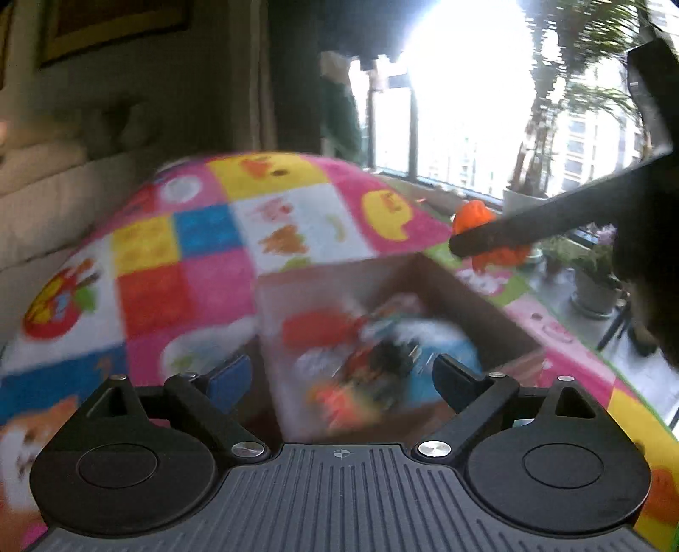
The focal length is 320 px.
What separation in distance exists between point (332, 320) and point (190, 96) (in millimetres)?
1216

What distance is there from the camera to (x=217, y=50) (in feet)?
2.417

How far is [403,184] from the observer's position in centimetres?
274.6

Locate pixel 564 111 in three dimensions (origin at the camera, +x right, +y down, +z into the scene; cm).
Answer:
(125.3, -95.3, 126.3)

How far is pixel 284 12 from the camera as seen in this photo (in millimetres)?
746

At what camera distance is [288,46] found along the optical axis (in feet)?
2.736

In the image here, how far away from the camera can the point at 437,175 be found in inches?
103.45

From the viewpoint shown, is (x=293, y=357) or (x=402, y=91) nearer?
(x=293, y=357)

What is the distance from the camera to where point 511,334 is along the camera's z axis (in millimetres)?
233

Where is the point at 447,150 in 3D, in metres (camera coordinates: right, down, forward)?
(0.906, -1.111, 2.438)

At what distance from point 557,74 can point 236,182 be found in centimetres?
178.0

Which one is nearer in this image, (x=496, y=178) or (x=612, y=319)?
(x=612, y=319)

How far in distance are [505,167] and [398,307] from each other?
7.391ft

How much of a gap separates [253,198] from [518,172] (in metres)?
1.631

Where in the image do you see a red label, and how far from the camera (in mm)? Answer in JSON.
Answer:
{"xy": [373, 365], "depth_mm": 230}

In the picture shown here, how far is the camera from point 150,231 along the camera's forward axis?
0.398m

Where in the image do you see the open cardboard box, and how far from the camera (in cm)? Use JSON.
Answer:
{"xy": [505, 312], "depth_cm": 24.0}

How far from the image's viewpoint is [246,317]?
0.362 meters

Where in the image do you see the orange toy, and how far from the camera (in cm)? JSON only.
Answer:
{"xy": [471, 215], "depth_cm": 20.3}

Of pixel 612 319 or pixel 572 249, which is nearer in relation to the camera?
pixel 612 319
